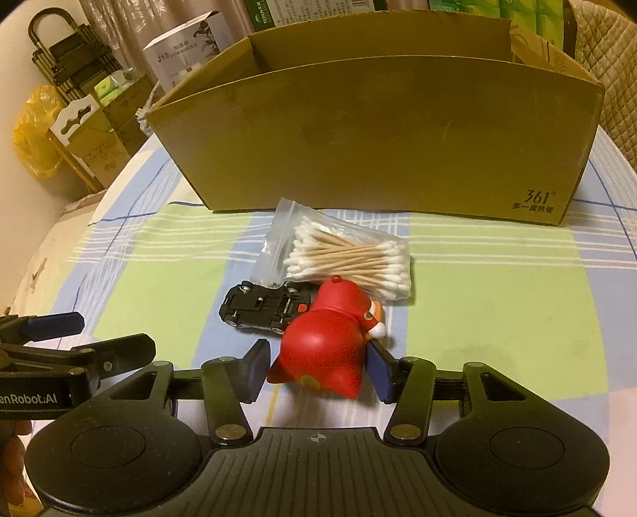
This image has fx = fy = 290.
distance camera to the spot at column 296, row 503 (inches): 1.5
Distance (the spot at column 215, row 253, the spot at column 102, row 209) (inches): 12.1
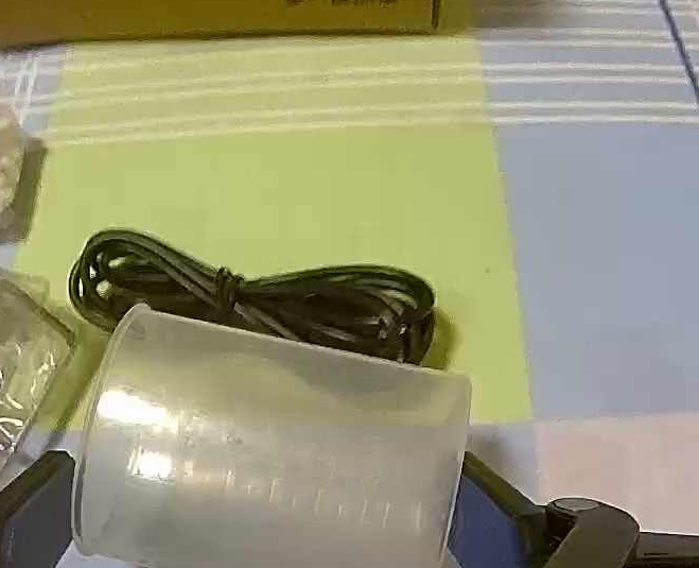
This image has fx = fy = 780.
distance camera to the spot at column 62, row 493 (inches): 4.7
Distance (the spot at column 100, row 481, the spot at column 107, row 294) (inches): 3.2
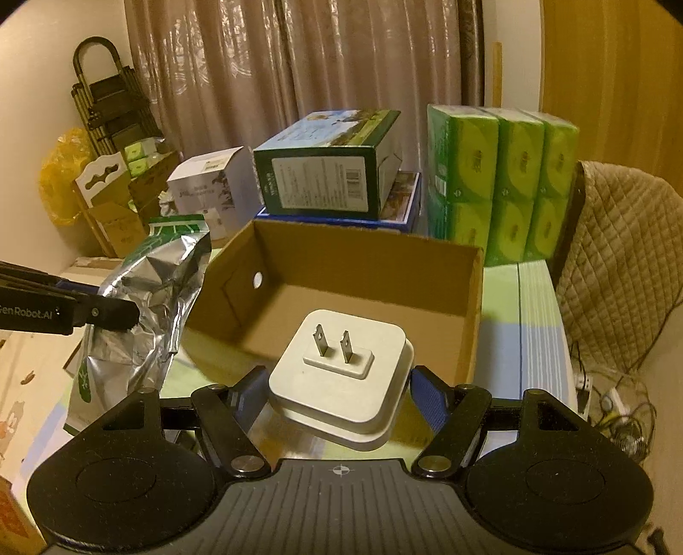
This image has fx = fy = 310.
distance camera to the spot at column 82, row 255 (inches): 52.4
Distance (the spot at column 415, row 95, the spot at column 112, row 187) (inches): 54.5
